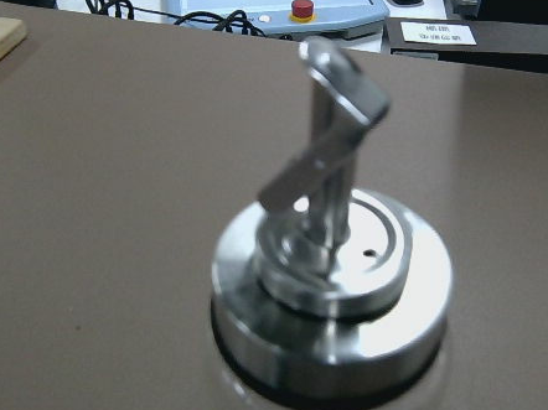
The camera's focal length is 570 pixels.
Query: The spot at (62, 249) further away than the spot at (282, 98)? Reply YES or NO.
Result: NO.
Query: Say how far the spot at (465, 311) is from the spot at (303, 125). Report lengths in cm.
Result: ~19 cm.
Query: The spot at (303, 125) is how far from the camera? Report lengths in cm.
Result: ~44 cm.
